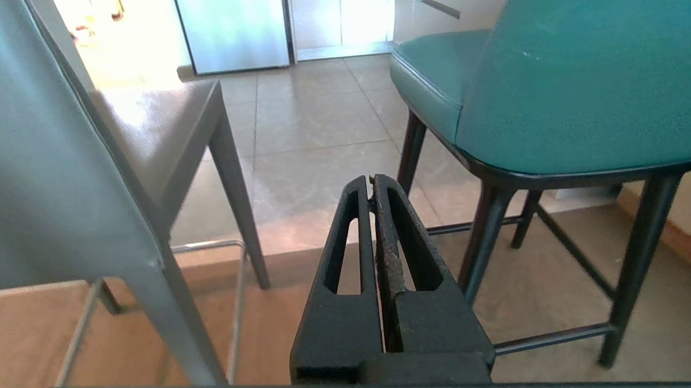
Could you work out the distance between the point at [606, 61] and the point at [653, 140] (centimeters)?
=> 14.1 centimeters
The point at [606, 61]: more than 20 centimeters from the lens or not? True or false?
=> true
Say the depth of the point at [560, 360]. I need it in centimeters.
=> 78.7 centimeters
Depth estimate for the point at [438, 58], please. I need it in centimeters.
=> 56.0 centimeters
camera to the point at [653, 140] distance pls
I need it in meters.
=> 0.389 meters
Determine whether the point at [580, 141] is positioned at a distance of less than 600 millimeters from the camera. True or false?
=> true
